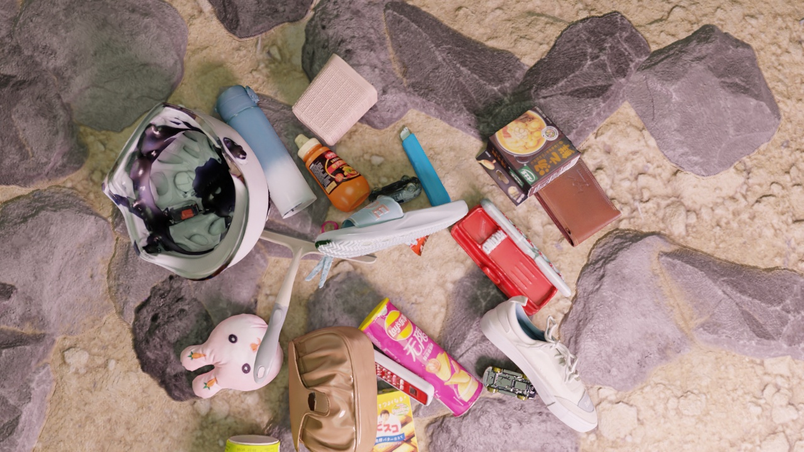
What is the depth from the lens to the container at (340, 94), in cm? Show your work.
Opposite edges: (358, 73), (309, 129)
True size across the line of sight ≈ 12.0 cm
Apparent size = √((358 − 309)² + (129 − 73)²) = 74 px
Focal length ≈ 580 px
Depth = focal length × true size / apparent size = 580 × 12.0 / 74 = 94.1 cm
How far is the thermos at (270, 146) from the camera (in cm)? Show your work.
Opposite edges: (227, 88), (301, 210)
True size across the line of sight ≈ 22.9 cm
Apparent size = √((301 − 227)² + (210 − 88)²) = 143 px
Depth = focal length × true size / apparent size = 580 × 22.9 / 143 = 92.9 cm
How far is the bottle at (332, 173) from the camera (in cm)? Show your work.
Opposite edges: (295, 138), (361, 204)
True size across the line of sight ≈ 15.1 cm
Apparent size = √((361 − 295)² + (204 − 138)²) = 93 px
Depth = focal length × true size / apparent size = 580 × 15.1 / 93 = 94.2 cm
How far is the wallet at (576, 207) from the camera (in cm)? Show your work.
Opposite edges: (558, 176), (597, 232)
True size across the line of sight ≈ 11.4 cm
Apparent size = √((597 − 558)² + (232 − 176)²) = 68 px
Depth = focal length × true size / apparent size = 580 × 11.4 / 68 = 97.2 cm
